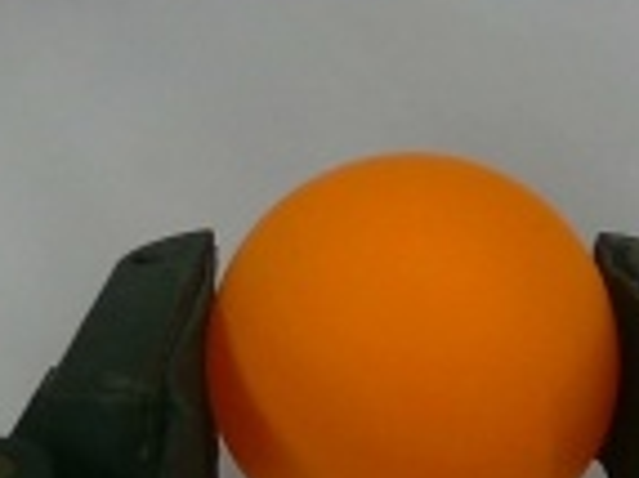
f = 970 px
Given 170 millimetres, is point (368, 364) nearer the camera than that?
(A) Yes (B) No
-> A
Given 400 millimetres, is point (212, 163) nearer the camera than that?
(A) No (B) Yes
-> B
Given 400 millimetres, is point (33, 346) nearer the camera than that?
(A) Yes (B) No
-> A
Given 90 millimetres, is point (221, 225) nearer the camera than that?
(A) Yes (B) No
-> B
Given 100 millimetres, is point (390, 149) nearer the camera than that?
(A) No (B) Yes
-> A
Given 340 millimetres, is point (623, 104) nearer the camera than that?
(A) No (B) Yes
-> B
